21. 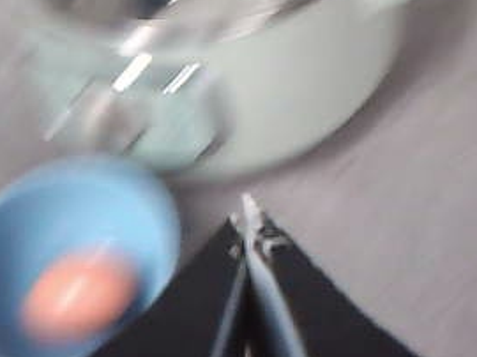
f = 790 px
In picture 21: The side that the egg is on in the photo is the left.
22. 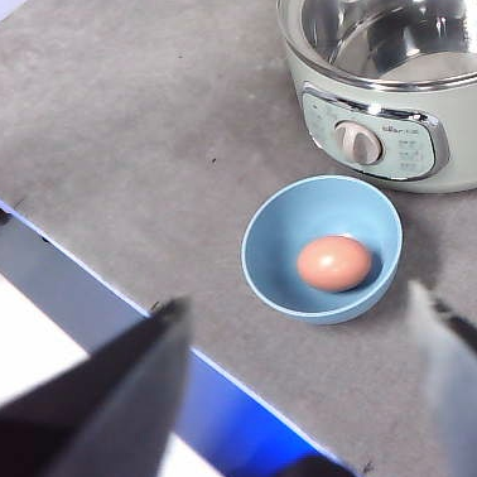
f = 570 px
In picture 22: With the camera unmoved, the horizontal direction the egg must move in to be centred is left.
